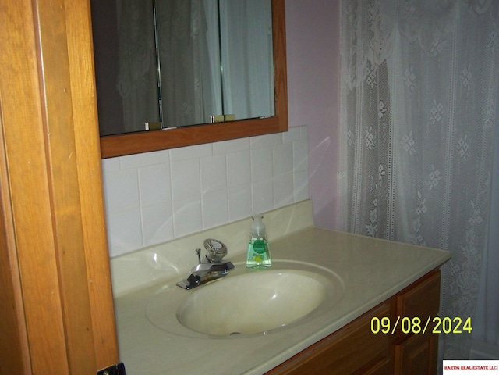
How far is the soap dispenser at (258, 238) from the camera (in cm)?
151.6
